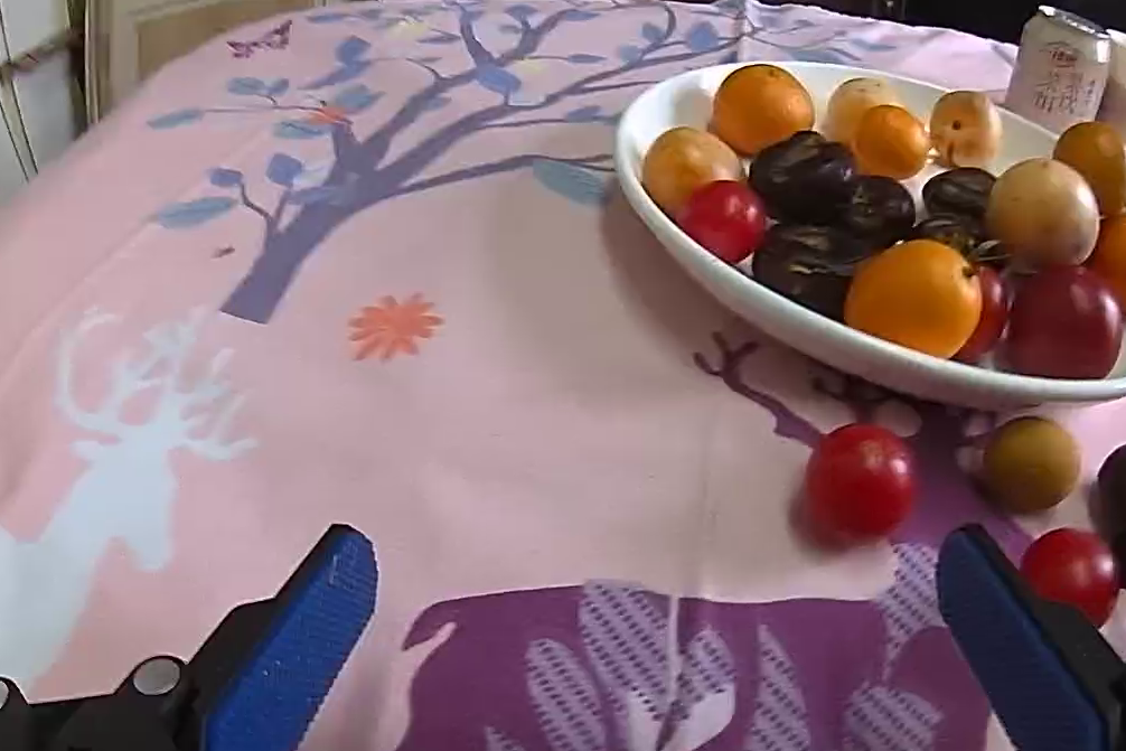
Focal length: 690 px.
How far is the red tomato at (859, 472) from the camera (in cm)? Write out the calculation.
Actual size ≈ 2.9 cm
Opposite edges: (859, 423), (859, 541)
Size in the image = 541 - 423 = 118 px
Depth = focal length * actual size / size in the image = 690 * 2.9 / 118 = 17.0 cm
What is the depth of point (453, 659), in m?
0.138
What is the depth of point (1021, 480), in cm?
16.9
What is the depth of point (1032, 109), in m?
0.384
